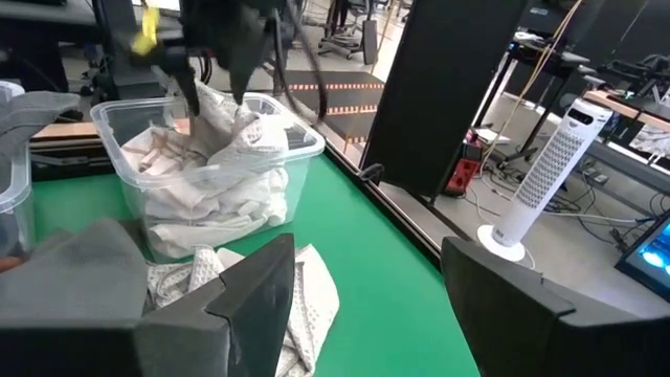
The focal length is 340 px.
Along the tool's pointing axis, how far past the tip is the white bin at x=215, y=173? Reply in plain English.

The approach-axis offset between the TCP and the white bin at x=215, y=173 is 11 inches.

Relative to the gripper, how far over to the left or right is the white bin at x=215, y=173? Reply in plain English.

The arm's lateral step to align the jaws with the white bin at x=215, y=173 is 6 inches to the left.

